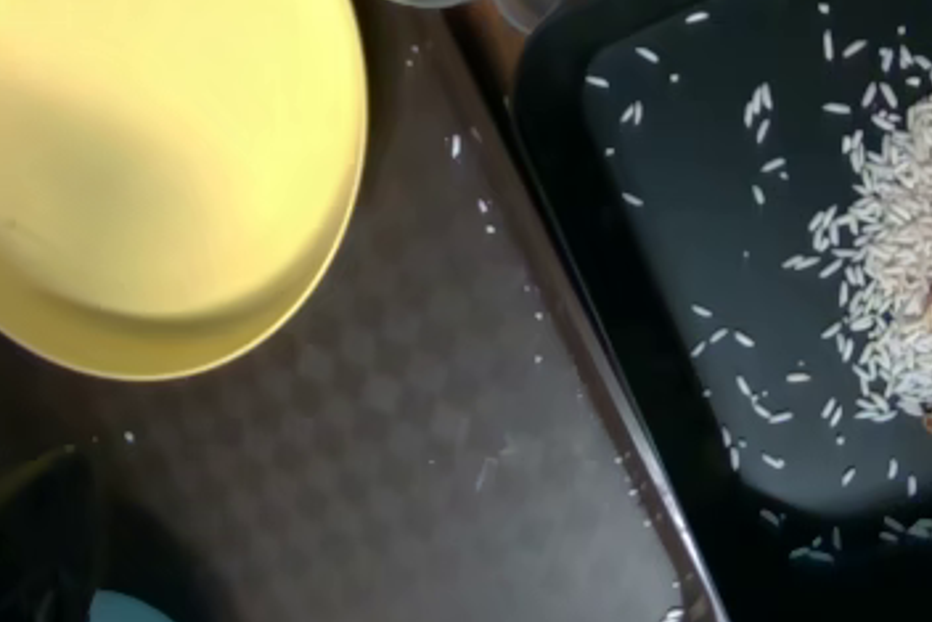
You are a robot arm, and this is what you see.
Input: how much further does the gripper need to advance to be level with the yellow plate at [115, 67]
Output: 206 mm
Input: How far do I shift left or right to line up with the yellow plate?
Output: 135 mm left
